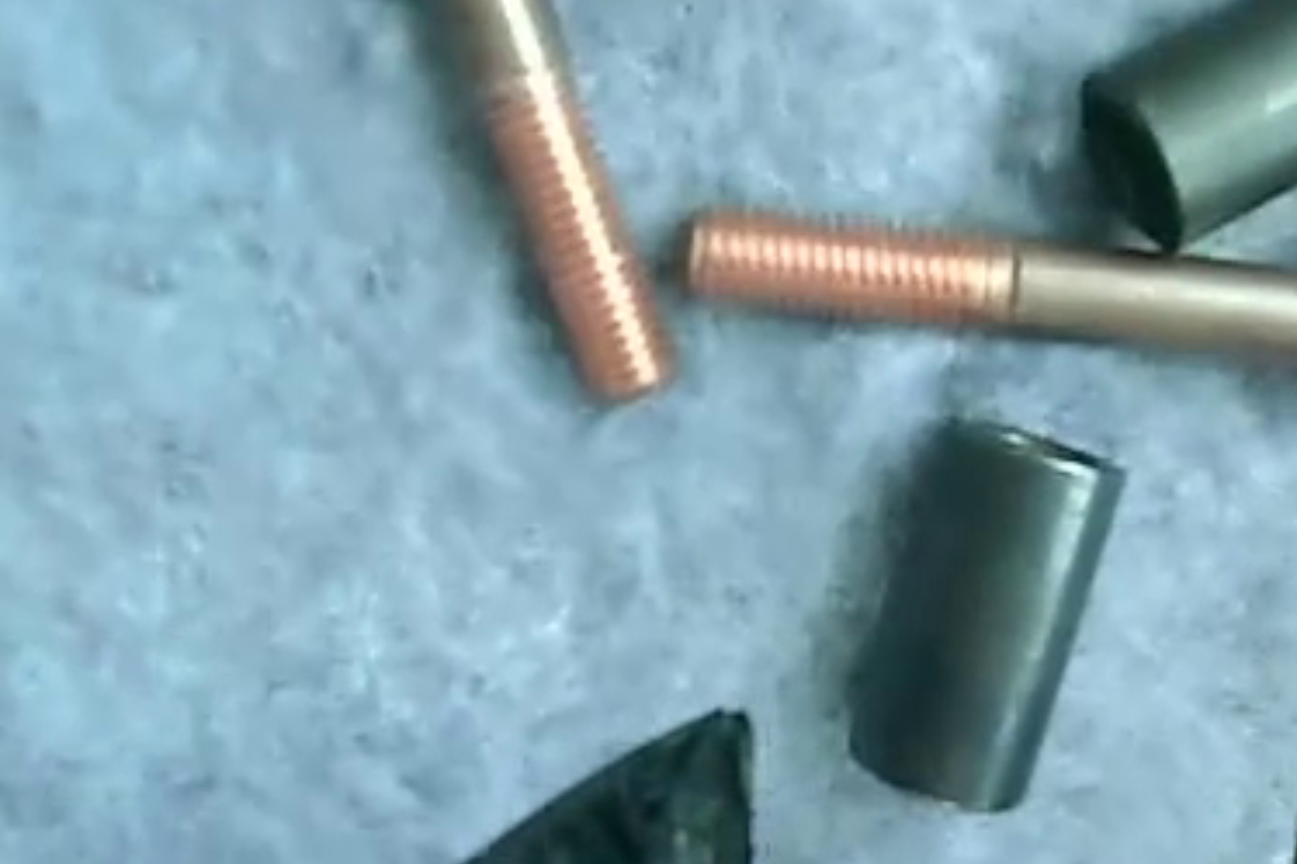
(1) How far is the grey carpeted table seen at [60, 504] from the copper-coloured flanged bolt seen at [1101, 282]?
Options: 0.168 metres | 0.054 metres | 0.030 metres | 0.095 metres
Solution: 0.095 metres
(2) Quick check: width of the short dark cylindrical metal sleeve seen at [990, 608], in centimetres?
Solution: 1.9 centimetres
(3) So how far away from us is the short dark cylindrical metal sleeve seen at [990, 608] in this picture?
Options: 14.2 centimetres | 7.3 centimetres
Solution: 14.2 centimetres
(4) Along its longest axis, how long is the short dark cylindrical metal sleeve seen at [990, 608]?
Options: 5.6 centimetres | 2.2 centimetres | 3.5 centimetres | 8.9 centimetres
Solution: 3.5 centimetres
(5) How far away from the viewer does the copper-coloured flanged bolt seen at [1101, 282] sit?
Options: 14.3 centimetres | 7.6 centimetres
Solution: 14.3 centimetres
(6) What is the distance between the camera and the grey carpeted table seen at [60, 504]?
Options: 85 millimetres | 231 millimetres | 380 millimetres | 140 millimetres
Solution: 140 millimetres
